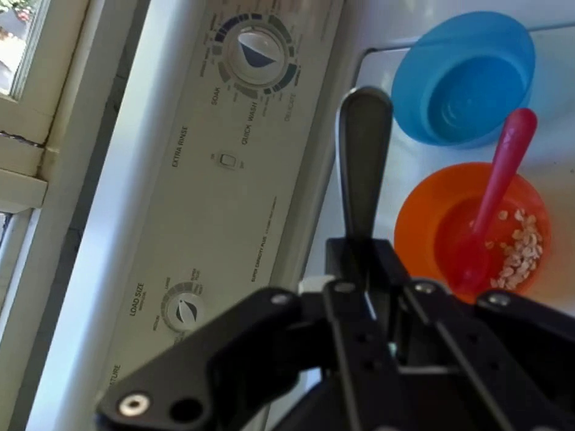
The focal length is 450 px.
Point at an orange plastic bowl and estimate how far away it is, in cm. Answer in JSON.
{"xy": [438, 212], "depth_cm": 40.8}
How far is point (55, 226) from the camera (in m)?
0.575
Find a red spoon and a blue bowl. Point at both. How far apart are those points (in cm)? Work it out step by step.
Red spoon: at (465, 270), depth ≈ 38.7 cm
Blue bowl: at (462, 80), depth ≈ 42.7 cm
Gap across the image ≈ 17.8 cm
Depth gap = 42.7 − 38.7 = 4.0 cm
Distance = √(gap across the image² + depth gap²) = √(17.8² + 4.0²) = 18.2 cm
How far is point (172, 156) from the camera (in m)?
0.459
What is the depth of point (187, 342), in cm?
10.2
